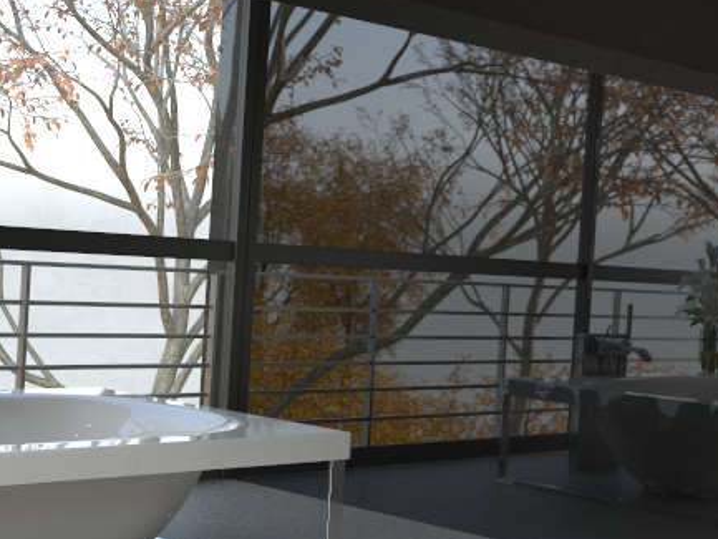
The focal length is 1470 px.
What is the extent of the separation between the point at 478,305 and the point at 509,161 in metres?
0.57

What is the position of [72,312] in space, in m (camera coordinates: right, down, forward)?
(-1.53, 0.23, 7.84)

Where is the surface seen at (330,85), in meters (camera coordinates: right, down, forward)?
(-0.12, -0.79, 6.32)

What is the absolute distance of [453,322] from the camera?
19.0 ft

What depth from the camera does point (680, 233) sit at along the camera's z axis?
5.07 metres

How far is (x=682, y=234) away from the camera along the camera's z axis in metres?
5.07

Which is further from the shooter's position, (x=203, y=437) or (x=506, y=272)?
(x=506, y=272)

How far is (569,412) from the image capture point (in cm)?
537

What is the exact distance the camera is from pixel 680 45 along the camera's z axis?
510cm

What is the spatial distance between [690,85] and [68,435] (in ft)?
8.01

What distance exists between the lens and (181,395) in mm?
10479

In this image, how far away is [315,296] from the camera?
250 inches

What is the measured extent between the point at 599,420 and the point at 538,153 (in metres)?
1.02

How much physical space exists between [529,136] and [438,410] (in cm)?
114

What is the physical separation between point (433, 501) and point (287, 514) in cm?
58

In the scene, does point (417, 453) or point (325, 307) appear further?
point (325, 307)

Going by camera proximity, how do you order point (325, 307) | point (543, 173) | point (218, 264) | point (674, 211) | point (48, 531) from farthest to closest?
point (218, 264)
point (325, 307)
point (543, 173)
point (674, 211)
point (48, 531)

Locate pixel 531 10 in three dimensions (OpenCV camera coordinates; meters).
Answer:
(0.65, -0.98, 5.57)

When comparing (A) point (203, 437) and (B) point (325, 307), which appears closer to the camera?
(A) point (203, 437)

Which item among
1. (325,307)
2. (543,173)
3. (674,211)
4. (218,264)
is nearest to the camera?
(674,211)

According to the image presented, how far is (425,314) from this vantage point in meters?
5.89

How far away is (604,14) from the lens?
5.33m

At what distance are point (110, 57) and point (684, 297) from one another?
13.5 ft
